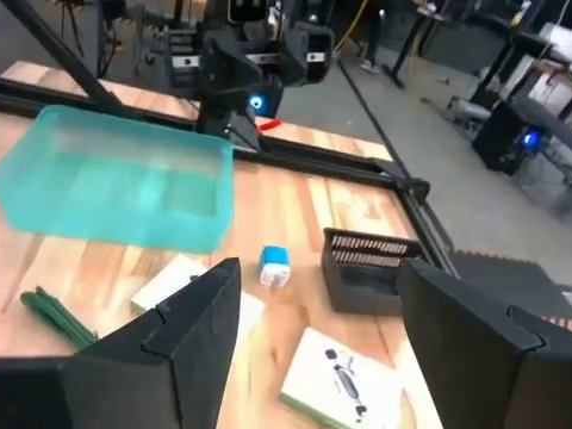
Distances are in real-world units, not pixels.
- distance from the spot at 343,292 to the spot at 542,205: 324.1 cm
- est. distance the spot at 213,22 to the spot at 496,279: 215.0 cm
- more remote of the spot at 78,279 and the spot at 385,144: the spot at 385,144
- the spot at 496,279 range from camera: 207.9 cm
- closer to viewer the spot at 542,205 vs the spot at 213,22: the spot at 213,22
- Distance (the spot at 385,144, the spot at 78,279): 285.7 cm
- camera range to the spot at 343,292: 45.8 cm
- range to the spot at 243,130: 67.8 cm
